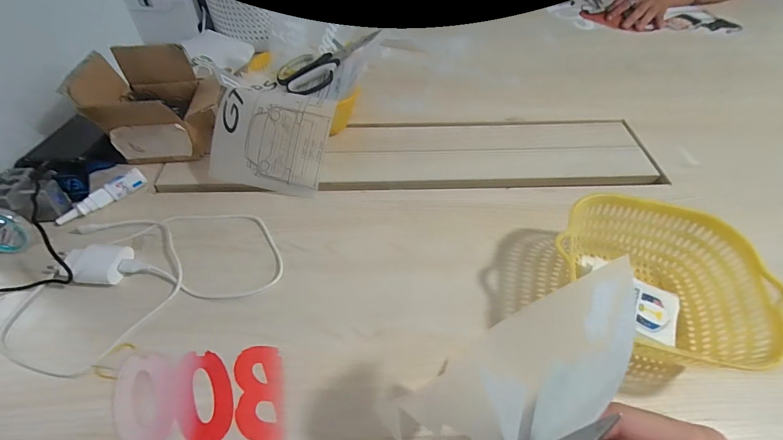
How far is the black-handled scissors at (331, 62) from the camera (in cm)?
59.3
